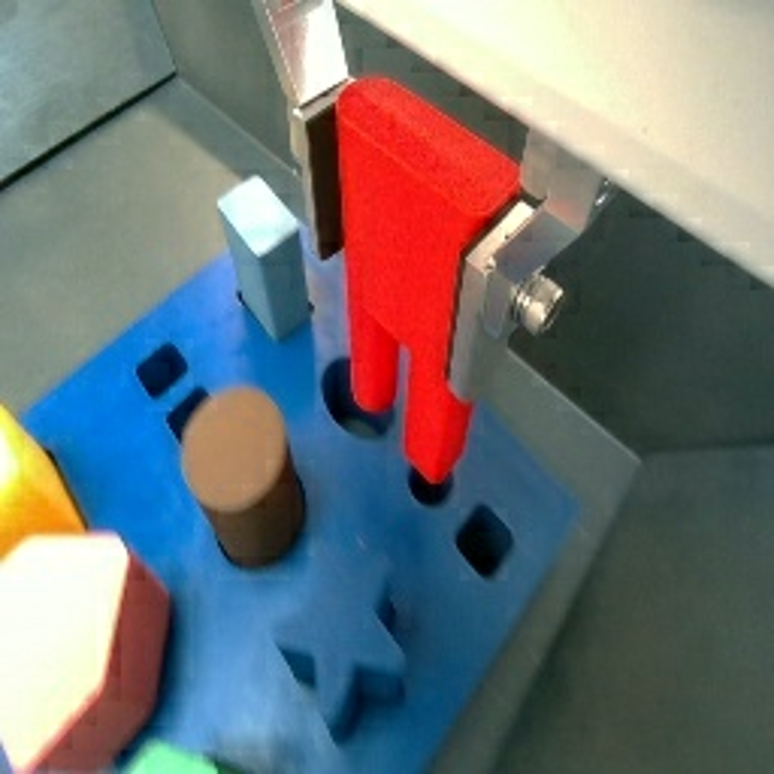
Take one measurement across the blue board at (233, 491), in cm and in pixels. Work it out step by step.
Real size: about 22.9 cm
Endpoints: (99, 355), (455, 717)
Apparent size = sqrt((455 - 99)^2 + (717 - 355)^2) = 508 px
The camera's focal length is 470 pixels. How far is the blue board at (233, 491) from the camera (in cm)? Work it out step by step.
Distance = focal length * real size / apparent size = 470 * 22.9 / 508 = 21.2 cm
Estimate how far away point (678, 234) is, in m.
0.229
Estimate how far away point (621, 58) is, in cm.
6.3
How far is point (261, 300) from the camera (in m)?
0.251
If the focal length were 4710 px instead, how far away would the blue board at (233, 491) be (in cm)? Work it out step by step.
Distance = focal length * real size / apparent size = 4710 * 22.9 / 508 = 212.3 cm
